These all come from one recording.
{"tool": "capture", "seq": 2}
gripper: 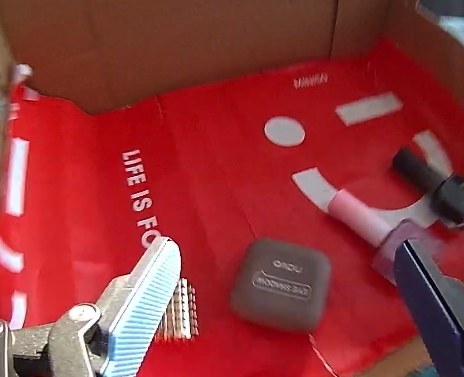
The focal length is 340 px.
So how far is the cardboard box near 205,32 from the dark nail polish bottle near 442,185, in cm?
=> distance from the cardboard box near 205,32 to the dark nail polish bottle near 442,185 is roughly 21.6 cm
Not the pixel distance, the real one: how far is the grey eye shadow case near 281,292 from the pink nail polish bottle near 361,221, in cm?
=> As the crow flies, the grey eye shadow case near 281,292 to the pink nail polish bottle near 361,221 is 6.9 cm.
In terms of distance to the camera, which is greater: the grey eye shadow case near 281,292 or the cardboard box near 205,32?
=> As for the grey eye shadow case near 281,292 and the cardboard box near 205,32, the farther away is the cardboard box.
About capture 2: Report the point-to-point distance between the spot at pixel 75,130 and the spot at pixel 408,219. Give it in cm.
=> Straight-line distance, the spot at pixel 75,130 to the spot at pixel 408,219: 24.3 cm.
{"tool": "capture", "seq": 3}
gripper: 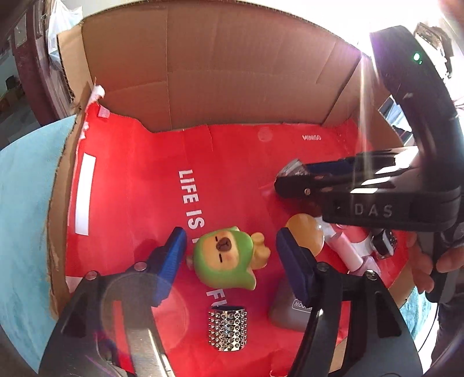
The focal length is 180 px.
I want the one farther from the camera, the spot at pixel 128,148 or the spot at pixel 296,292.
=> In this photo, of the spot at pixel 128,148 and the spot at pixel 296,292, the more distant one is the spot at pixel 128,148.
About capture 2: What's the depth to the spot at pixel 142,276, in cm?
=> The camera is separated from the spot at pixel 142,276 by 9.5 cm.
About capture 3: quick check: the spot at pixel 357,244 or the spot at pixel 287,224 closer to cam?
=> From the camera's viewpoint, the closer of the spot at pixel 357,244 and the spot at pixel 287,224 is the spot at pixel 287,224.
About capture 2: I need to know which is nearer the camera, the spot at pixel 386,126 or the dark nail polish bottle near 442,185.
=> Of the two, the spot at pixel 386,126 and the dark nail polish bottle near 442,185, the one nearest the camera is the dark nail polish bottle near 442,185.
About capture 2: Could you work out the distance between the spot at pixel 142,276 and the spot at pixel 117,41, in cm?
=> The spot at pixel 117,41 lies at a distance from the spot at pixel 142,276 of about 20.5 cm.
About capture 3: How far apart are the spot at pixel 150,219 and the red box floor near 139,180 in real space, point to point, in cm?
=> Going straight from the spot at pixel 150,219 to the red box floor near 139,180 covers 3.3 cm.
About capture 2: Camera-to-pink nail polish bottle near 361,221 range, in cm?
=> From where the picture was taken, the pink nail polish bottle near 361,221 is about 19.9 cm away.
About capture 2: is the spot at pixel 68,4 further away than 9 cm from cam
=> Yes
